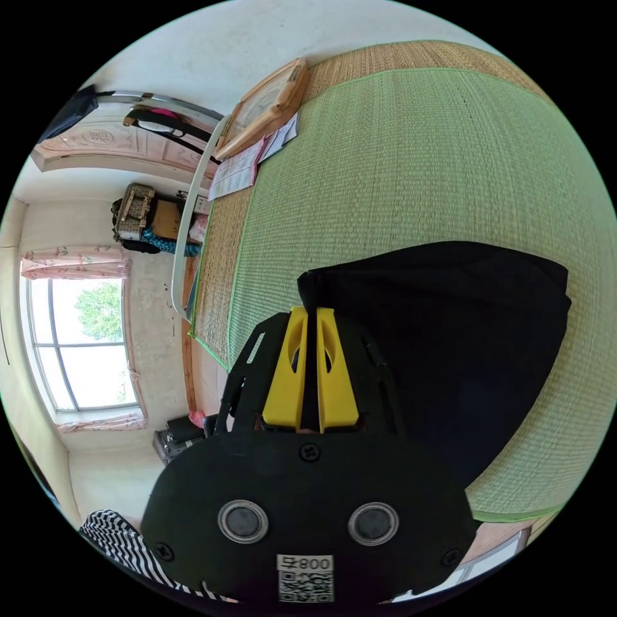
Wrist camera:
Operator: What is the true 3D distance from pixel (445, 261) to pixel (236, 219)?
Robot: 55.9 cm
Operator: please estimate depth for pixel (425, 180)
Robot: 18.2 cm
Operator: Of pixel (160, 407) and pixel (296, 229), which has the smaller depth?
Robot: Pixel (296, 229)
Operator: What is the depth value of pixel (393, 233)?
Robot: 22.1 cm
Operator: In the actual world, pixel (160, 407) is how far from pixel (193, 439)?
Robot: 91.8 cm
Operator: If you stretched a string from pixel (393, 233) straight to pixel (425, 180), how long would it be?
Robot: 9.9 cm
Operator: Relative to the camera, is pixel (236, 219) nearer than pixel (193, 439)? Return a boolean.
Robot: True
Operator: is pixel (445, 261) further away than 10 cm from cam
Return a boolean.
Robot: True
